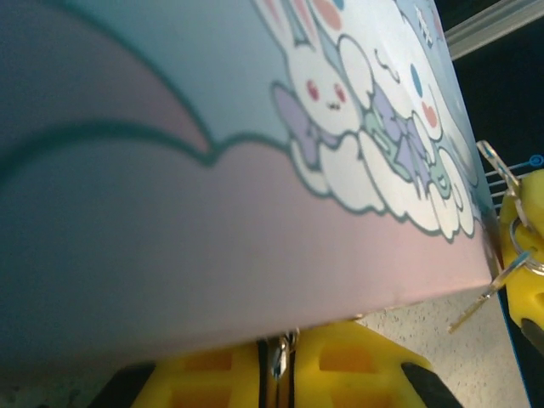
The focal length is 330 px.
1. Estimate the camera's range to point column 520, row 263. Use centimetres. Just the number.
8.5
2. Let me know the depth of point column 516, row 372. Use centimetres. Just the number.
40.0
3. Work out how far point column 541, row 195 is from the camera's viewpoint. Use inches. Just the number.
3.1
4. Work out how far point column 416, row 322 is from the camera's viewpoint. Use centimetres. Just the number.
22.1
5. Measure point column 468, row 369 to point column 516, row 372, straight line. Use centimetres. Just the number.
19.5
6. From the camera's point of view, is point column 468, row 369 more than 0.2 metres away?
yes
